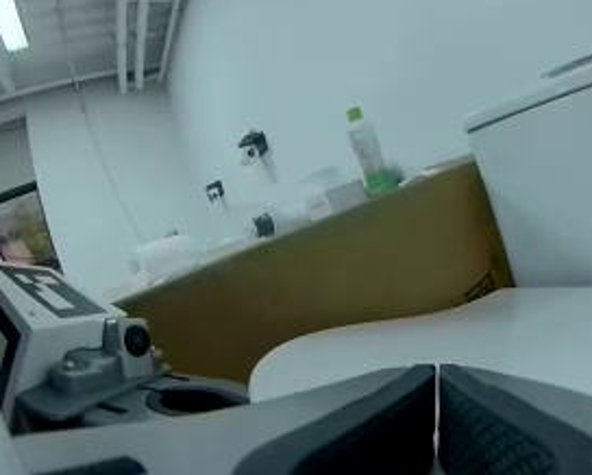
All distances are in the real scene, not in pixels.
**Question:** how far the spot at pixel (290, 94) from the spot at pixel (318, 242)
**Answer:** 1.17 metres

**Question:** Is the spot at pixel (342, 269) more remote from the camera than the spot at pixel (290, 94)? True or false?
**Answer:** false

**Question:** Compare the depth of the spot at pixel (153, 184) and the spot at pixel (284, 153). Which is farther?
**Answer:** the spot at pixel (153, 184)

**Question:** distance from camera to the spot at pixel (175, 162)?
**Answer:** 3.66 metres

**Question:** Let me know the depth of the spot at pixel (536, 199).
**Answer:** 0.37 metres

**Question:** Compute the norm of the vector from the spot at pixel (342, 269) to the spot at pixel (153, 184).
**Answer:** 3.63 metres

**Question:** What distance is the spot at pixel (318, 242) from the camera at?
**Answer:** 0.37 metres

